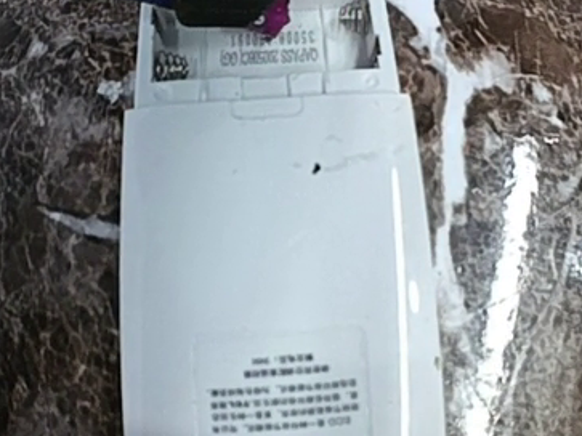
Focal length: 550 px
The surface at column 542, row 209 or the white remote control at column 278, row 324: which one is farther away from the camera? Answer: the surface at column 542, row 209
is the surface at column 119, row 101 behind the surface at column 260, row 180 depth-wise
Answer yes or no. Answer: yes
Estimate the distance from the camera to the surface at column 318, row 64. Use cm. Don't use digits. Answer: eleven centimetres
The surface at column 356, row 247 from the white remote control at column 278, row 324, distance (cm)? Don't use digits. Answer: two centimetres
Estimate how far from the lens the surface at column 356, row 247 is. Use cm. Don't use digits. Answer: nine centimetres
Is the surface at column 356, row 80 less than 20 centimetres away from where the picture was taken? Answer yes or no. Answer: yes
